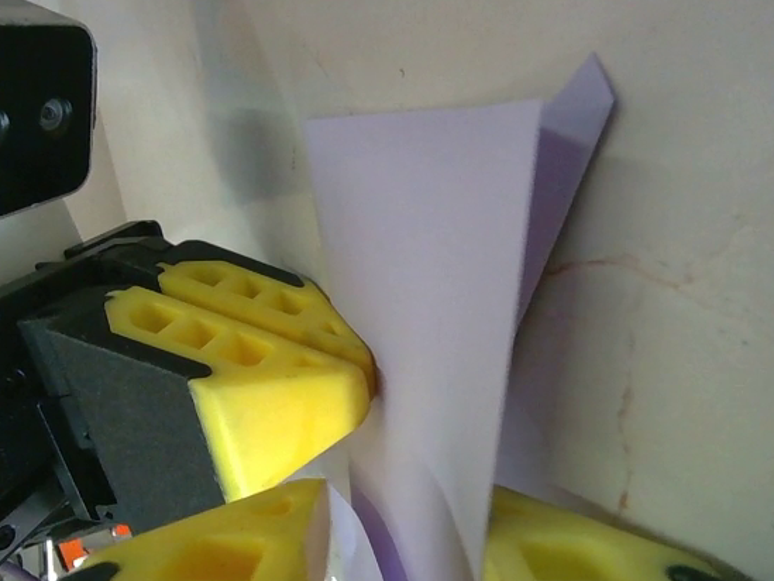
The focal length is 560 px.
In the gripper's frame, the paper at [426, 193] sits relative to its pointing line, up or down, at 4.7 cm up.
To be in line with the paper at [426, 193], the fingertips should slide 0.6 cm to the right.
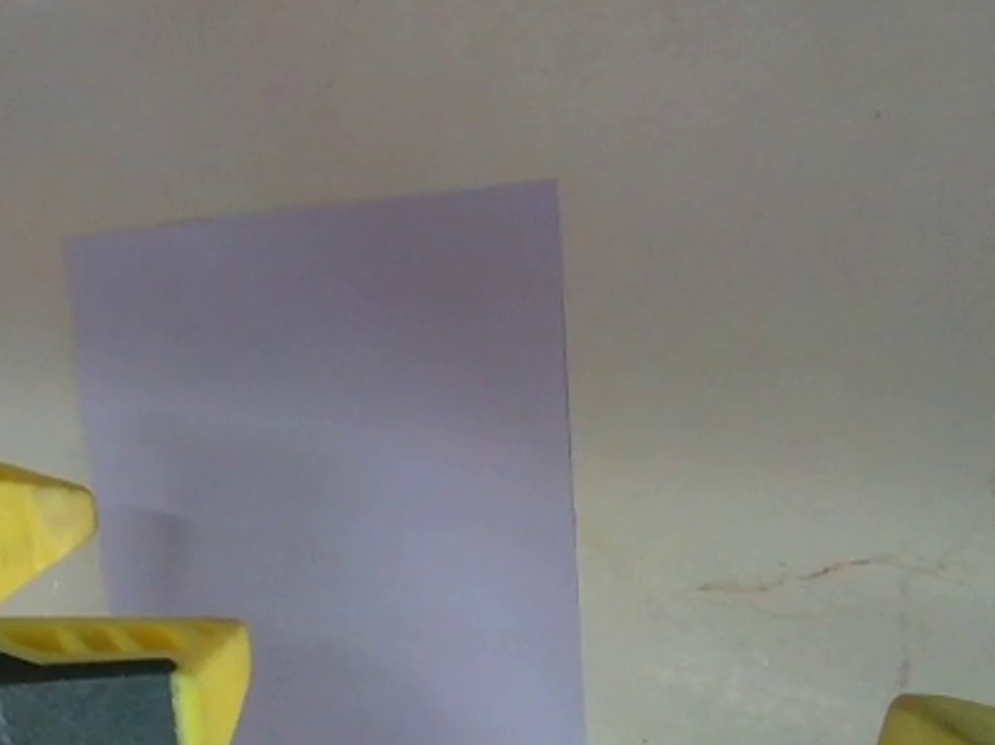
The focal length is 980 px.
To be in line with the paper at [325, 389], the fingertips should slide 1.5 cm to the left.
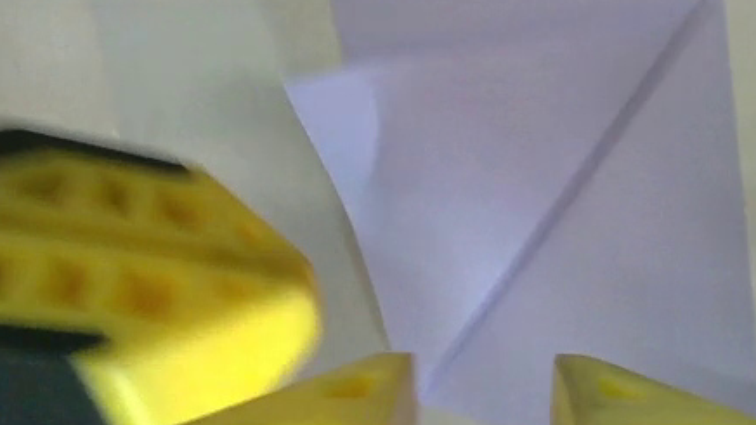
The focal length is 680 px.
To be in line with the paper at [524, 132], the fingertips should slide 0.8 cm to the right.
